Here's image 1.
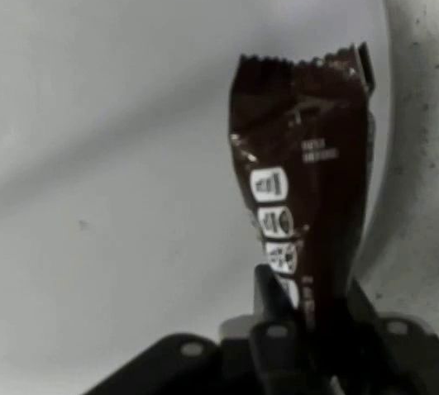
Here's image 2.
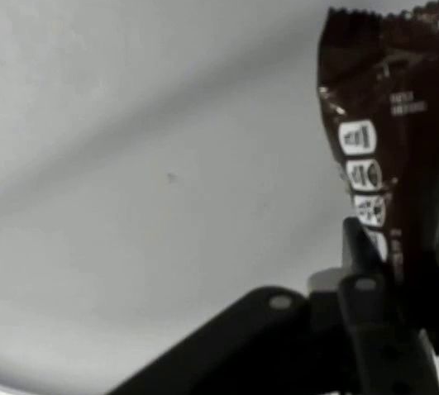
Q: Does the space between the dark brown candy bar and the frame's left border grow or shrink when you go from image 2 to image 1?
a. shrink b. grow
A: a
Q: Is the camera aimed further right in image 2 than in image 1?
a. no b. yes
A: a
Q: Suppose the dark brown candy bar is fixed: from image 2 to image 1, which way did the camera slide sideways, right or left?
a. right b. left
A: a
